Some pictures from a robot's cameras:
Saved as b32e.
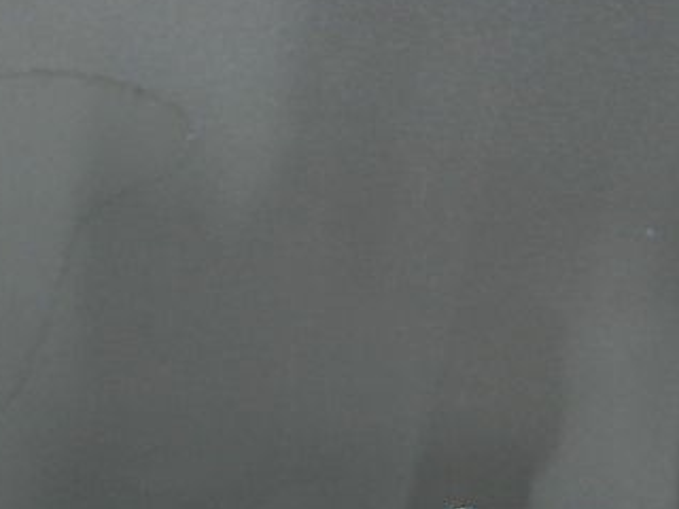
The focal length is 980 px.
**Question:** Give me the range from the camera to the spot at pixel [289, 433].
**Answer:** Approximately 0.178 m.

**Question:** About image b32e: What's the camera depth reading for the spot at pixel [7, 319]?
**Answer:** Approximately 0.176 m.

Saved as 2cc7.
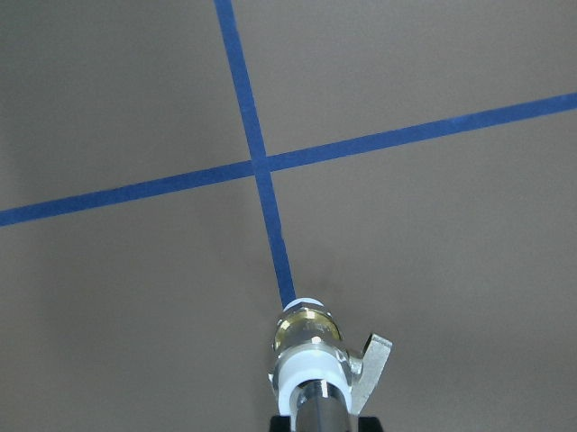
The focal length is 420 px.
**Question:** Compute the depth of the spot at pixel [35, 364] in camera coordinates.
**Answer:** Approximately 0.286 m.

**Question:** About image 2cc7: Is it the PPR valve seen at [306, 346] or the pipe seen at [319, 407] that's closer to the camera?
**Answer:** The pipe.

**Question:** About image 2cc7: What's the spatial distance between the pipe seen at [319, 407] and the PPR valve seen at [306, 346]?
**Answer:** Approximately 0.036 m.

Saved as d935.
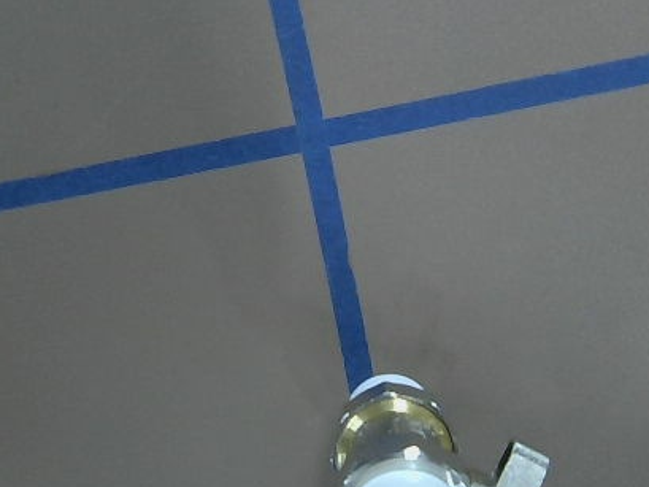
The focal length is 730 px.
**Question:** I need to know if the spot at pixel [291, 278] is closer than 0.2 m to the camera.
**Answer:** No.

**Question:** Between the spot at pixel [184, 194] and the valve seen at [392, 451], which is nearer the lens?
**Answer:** The valve seen at [392, 451].

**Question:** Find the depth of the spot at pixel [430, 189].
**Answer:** Approximately 0.259 m.

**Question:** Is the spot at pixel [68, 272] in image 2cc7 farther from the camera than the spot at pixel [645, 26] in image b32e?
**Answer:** Yes.

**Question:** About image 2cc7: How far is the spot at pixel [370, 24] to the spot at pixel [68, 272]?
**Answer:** Approximately 0.251 m.

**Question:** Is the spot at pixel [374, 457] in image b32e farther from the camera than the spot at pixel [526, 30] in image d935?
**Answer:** No.

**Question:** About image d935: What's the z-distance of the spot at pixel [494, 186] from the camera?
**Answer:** Approximately 0.258 m.

